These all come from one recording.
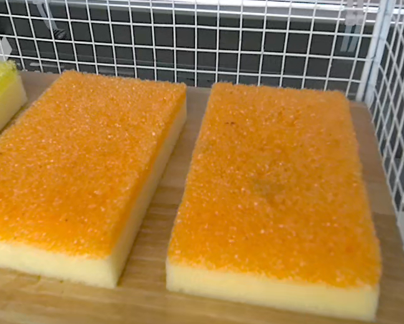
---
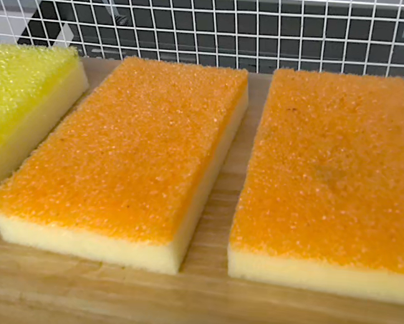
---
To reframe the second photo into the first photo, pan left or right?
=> Right
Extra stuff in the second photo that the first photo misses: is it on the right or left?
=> Left
